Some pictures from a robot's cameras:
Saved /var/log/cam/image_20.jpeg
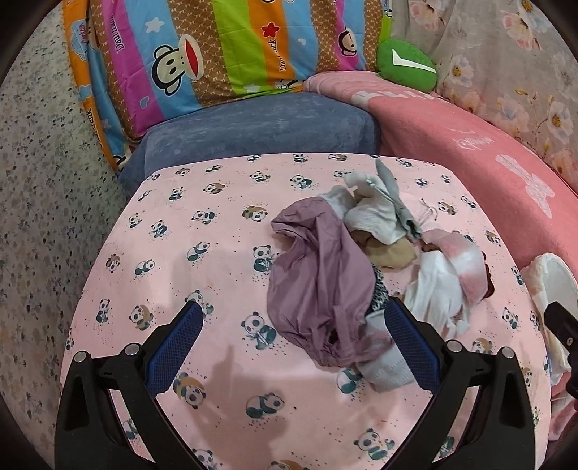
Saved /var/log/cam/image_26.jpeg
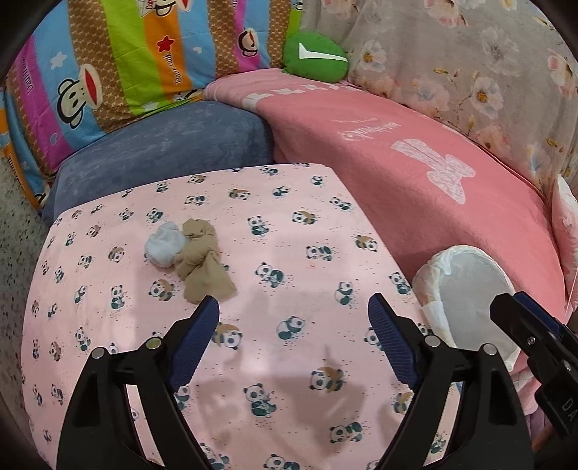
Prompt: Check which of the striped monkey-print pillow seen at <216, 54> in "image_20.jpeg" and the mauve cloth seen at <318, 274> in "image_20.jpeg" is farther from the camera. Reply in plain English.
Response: Of the striped monkey-print pillow seen at <216, 54> in "image_20.jpeg" and the mauve cloth seen at <318, 274> in "image_20.jpeg", the more remote from the camera is the striped monkey-print pillow.

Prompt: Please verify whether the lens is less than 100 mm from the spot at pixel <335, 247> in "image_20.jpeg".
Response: Nope

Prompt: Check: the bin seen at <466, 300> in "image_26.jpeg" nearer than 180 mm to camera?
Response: Nope

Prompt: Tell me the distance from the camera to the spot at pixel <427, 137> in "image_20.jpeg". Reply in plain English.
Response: Looking through the camera, the spot at pixel <427, 137> in "image_20.jpeg" is about 470 mm away.

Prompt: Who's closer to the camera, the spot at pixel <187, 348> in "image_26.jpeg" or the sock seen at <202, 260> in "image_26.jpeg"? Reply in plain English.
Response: In the comparison between the spot at pixel <187, 348> in "image_26.jpeg" and the sock seen at <202, 260> in "image_26.jpeg", the closer to the camera is the spot at pixel <187, 348> in "image_26.jpeg".

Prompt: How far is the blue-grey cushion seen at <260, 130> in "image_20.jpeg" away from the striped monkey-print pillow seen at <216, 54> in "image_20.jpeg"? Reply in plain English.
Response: Between the blue-grey cushion seen at <260, 130> in "image_20.jpeg" and the striped monkey-print pillow seen at <216, 54> in "image_20.jpeg", the distance is 402 mm.

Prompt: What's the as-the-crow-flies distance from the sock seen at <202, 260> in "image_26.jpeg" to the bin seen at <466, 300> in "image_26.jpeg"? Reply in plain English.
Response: distance from the sock seen at <202, 260> in "image_26.jpeg" to the bin seen at <466, 300> in "image_26.jpeg" is roughly 511 mm

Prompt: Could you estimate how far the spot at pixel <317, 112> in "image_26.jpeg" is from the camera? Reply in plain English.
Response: From the look of it, the spot at pixel <317, 112> in "image_26.jpeg" is 553 mm from the camera.

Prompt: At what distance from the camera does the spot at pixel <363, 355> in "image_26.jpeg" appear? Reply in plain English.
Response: The z-distance from the camera to the spot at pixel <363, 355> in "image_26.jpeg" is 213 mm.

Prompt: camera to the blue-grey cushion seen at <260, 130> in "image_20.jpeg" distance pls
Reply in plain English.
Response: The distance between the camera and the blue-grey cushion seen at <260, 130> in "image_20.jpeg" comes out to 515 mm.

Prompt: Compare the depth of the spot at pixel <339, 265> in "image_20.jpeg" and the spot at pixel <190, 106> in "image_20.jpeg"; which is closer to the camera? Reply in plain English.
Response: Depth-wise, of the spot at pixel <339, 265> in "image_20.jpeg" and the spot at pixel <190, 106> in "image_20.jpeg", the nearer is the spot at pixel <339, 265> in "image_20.jpeg".

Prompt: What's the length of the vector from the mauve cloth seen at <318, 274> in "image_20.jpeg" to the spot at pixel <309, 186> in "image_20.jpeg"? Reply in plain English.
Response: The mauve cloth seen at <318, 274> in "image_20.jpeg" and the spot at pixel <309, 186> in "image_20.jpeg" sit about 177 mm from each other.

